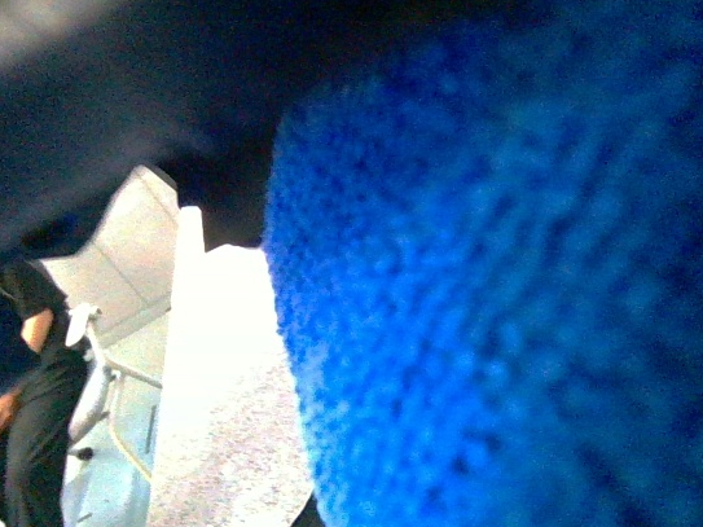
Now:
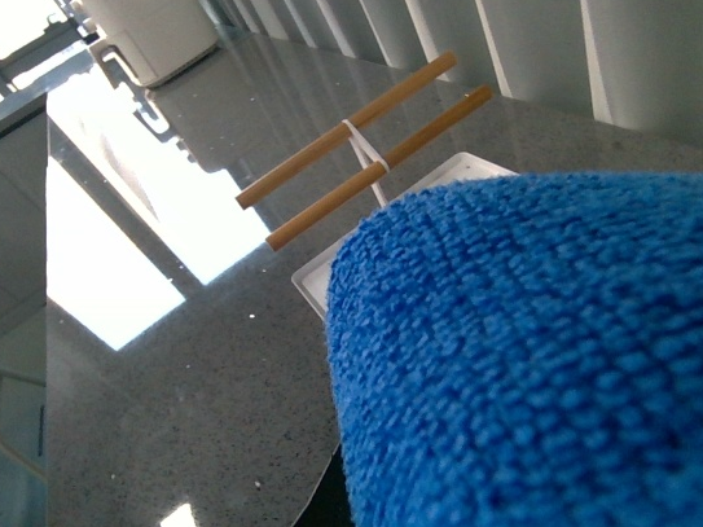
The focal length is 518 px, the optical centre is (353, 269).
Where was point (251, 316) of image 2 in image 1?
hidden
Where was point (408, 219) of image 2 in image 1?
moved
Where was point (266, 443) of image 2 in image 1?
out of view
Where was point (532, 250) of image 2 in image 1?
moved
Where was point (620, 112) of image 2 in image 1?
out of view
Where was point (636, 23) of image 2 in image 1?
out of view
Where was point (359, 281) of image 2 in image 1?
moved
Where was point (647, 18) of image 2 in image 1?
out of view
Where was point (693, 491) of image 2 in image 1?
on the gripper
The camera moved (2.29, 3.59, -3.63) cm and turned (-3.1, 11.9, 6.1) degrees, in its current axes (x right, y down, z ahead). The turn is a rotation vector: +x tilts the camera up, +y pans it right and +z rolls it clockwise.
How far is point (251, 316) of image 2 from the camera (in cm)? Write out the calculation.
Match in image 1: hidden, so can't triangulate
Estimated depth ~ 56.3 cm
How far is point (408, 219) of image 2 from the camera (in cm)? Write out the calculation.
Match in image 1: it moved, so can't triangulate
Estimated depth ~ 8.1 cm
